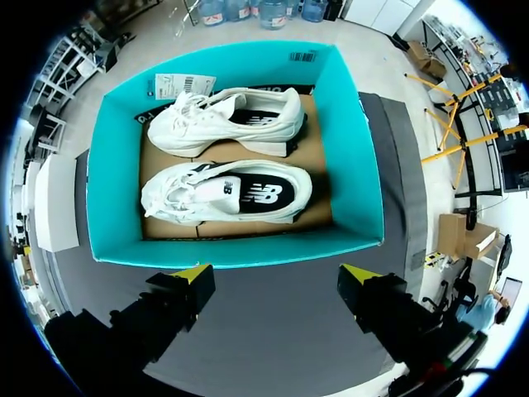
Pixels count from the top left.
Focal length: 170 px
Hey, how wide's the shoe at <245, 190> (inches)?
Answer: approximately 2.9 in
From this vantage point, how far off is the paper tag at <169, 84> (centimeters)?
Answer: approximately 20.2 cm
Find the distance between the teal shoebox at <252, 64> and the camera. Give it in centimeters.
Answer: approximately 20.5 cm
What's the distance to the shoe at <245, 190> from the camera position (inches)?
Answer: approximately 10.3 in
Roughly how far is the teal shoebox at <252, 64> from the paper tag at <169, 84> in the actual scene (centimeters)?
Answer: approximately 14.6 cm
